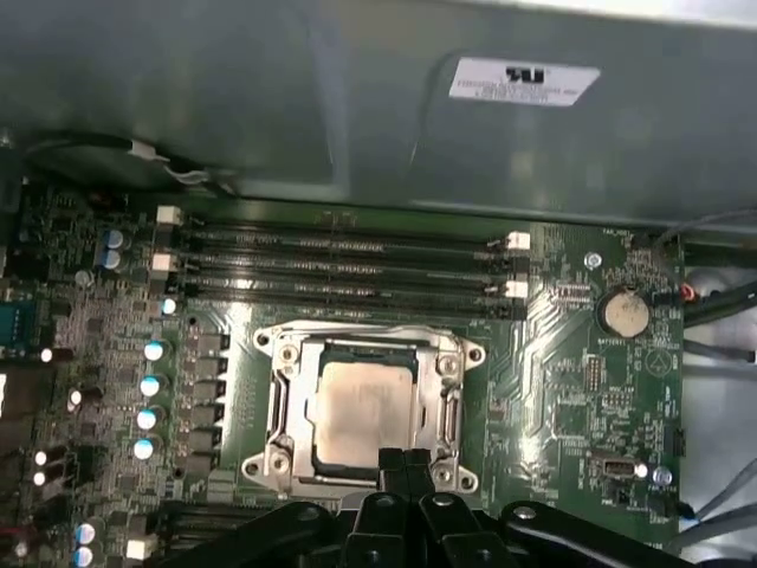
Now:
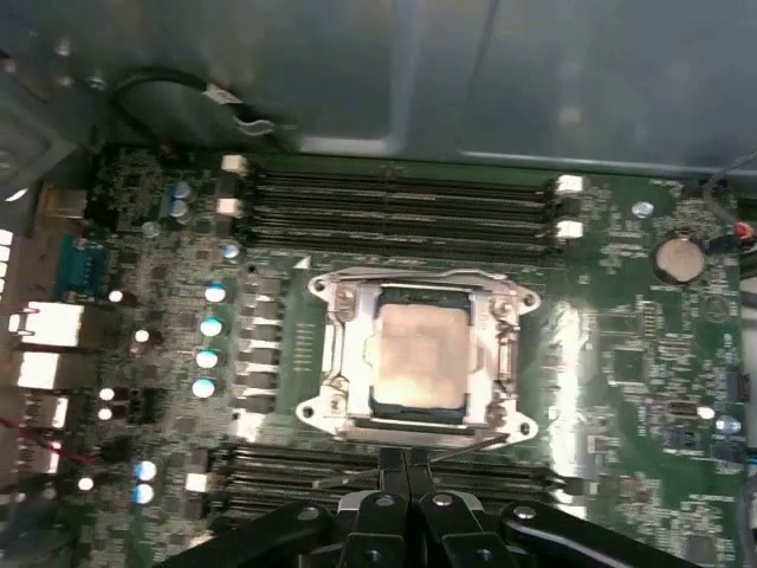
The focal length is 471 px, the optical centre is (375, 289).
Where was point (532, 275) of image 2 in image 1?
[480, 328]
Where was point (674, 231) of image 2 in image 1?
[622, 286]
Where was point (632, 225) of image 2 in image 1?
[582, 276]
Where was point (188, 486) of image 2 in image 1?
[128, 554]
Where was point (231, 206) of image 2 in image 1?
[166, 263]
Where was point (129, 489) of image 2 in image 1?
[70, 549]
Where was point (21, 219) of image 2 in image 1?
out of view
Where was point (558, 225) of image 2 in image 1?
[506, 284]
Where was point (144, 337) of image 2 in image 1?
[78, 398]
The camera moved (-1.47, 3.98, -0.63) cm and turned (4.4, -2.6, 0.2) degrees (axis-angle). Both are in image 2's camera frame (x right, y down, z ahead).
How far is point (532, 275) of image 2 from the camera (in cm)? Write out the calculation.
Match in image 1: (480, 328)
Lens distortion: small
Corrected for the turn = (480, 328) rotated by (-4.4, 2.6, -0.2) degrees = (504, 365)
Parallax in y = 365 - 275 = 90 px
Pixels from centre = 365 - 289 = 76 px
Depth = (focal length * move down - pixels from centre * move ahead) / parallax = (471 * 3.98 - 76 * (-0.63)) / 90 = (1874.58 - (-47.88)) / 90 = 1922.46 / 90 = 21.4 cm
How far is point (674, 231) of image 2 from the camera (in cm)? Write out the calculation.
Match in image 1: (622, 286)
Lens distortion: small
Corrected for the turn = (622, 286) rotated by (-4.4, 2.6, -0.2) degrees = (651, 322)
Parallax in y = 322 - 231 = 91 px
Pixels from centre = 322 - 289 = 33 px
Depth = (focal length * move down - pixels from centre * move ahead) / parallax = (471 * 3.98 - 33 * (-0.63)) / 91 = (1874.58 - (-20.79)) / 91 = 1895.37 / 91 = 20.8 cm
